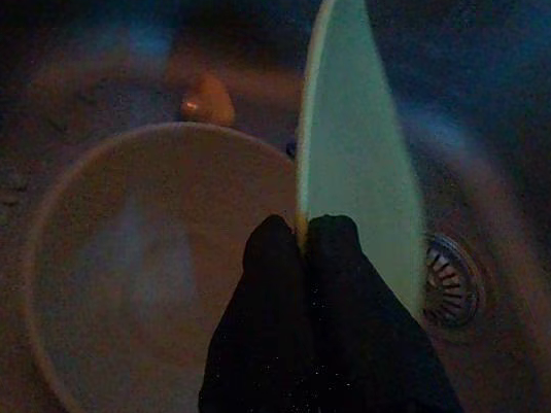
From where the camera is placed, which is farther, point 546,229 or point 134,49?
point 546,229

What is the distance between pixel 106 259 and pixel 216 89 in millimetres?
153

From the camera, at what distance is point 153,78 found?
294 mm

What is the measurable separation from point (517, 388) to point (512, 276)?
0.288ft

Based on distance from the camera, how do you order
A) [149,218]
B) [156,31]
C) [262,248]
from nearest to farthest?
[262,248], [149,218], [156,31]

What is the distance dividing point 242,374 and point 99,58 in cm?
26.7

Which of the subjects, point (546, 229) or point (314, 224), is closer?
point (314, 224)

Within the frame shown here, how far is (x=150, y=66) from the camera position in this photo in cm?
29.2

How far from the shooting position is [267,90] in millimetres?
330

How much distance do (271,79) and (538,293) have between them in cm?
27.8

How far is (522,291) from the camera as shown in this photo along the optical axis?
34.6cm

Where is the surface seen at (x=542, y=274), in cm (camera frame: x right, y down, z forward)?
(22.0, 5.6, 34.8)

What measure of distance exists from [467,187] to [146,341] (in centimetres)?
30.1

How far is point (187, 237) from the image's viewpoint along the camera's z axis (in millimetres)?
244

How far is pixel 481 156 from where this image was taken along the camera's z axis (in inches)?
14.90

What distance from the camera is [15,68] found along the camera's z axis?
225mm

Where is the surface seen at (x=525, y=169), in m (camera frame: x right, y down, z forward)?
(0.217, -0.032, 0.367)

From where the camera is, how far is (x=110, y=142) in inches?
9.13

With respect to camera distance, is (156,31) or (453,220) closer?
(156,31)

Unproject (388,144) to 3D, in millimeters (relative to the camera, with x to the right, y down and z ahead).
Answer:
(58, -32, 217)

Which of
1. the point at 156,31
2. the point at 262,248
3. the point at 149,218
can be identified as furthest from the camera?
the point at 156,31

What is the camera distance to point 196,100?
0.302 meters

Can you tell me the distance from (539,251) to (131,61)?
35.6 centimetres
